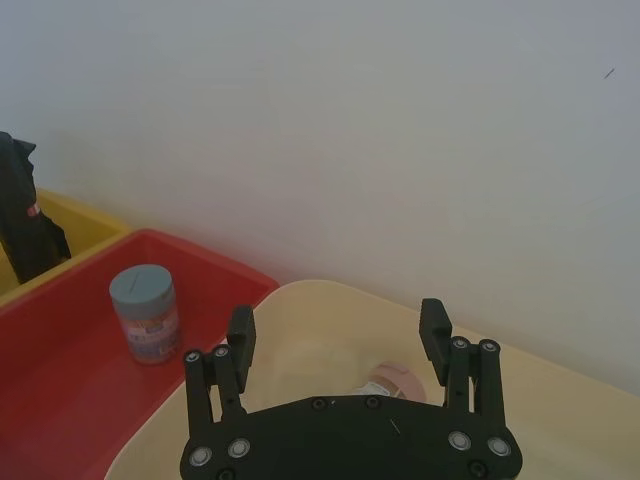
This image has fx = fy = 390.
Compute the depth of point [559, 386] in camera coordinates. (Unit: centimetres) roughly 28.9 cm
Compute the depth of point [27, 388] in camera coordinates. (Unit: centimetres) roughly 32.9 cm
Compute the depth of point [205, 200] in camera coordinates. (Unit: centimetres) roughly 41.7 cm
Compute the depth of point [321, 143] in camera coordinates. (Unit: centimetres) roughly 32.0 cm
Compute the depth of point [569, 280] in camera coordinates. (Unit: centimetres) roughly 29.3 cm
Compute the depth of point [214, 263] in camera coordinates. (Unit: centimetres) roughly 37.8 cm
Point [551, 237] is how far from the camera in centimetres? roughly 28.3 cm
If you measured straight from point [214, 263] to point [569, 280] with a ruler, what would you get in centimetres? roughly 30.2 cm
